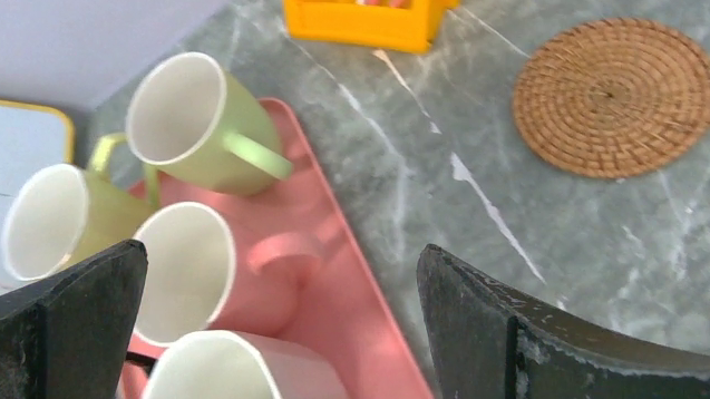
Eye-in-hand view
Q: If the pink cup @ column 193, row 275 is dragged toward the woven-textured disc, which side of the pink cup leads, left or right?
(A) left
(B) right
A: B
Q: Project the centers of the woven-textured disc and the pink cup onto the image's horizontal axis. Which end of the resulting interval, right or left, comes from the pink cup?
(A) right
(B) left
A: B
